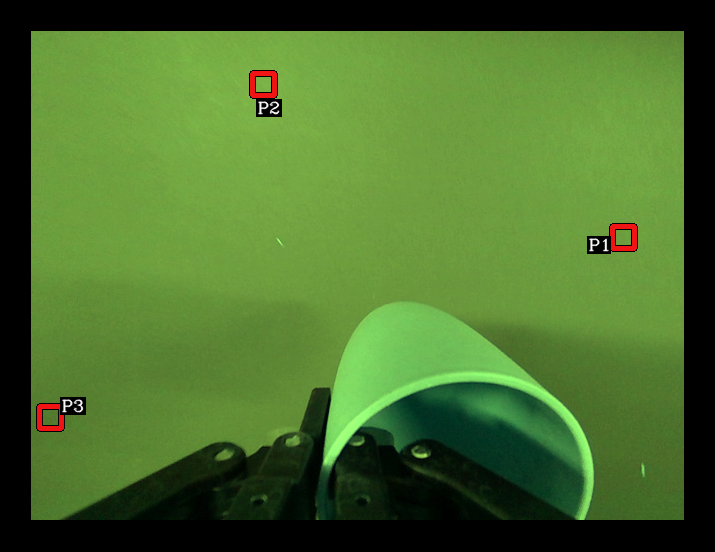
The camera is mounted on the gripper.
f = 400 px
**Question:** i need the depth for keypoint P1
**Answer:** 34.3 centimeters

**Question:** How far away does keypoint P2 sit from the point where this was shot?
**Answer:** 33.7 centimeters

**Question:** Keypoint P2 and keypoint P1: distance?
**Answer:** 33.9 centimeters

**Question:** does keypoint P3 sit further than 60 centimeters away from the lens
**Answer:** no

